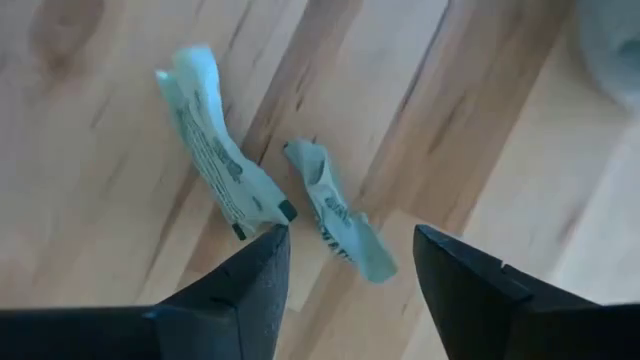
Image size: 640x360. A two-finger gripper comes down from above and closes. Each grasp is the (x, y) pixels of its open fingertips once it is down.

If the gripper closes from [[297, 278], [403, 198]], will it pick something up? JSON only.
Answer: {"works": true}

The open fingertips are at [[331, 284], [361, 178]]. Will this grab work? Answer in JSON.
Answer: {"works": false, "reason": "slips"}

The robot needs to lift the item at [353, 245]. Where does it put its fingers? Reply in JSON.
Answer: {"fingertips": [[299, 238], [368, 190]]}

